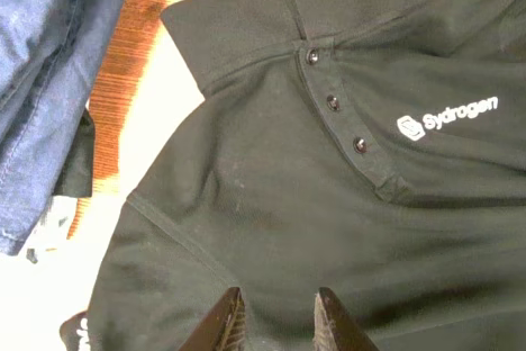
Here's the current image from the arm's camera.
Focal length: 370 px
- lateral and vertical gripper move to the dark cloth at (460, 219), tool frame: right: 5.5 inches, then down: 3.3 inches
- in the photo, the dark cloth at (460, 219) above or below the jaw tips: above
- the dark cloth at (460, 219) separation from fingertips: 9.3 inches
